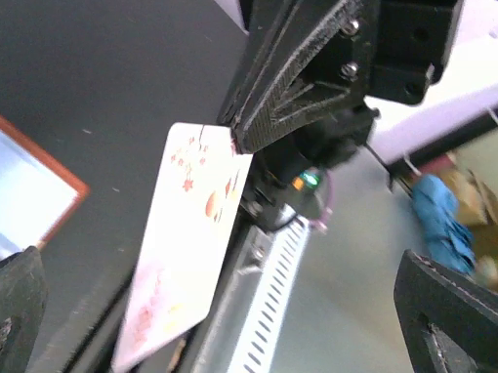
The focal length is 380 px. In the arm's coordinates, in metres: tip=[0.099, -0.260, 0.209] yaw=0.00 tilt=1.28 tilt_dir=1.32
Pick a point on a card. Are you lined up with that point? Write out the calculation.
Card: at (203, 172)
Spot straight below the gripper: (137, 315)
Offset right in the picture ≈ 0.000 m
Offset up in the picture ≈ 0.038 m
Picture right, in the arm's axes = (cos(yaw), sin(yaw)) = (cos(0.00), sin(0.00)) = (1.000, 0.000)
Picture up, in the arm's axes = (-sin(yaw), cos(yaw)) = (0.000, 1.000)
Move = offset right · picture right + offset up · picture up = 0.000 · (1.000, 0.000) + 0.038 · (0.000, 1.000) = (0.000, 0.038) m
Goal = tip + move = (0.099, -0.260) + (0.000, 0.038) = (0.099, -0.222) m
Length of the move = √(0.000² + 0.038²) = 0.038 m
Lined up (within 0.02 m)? 0.038 ≥ 0.02, so no
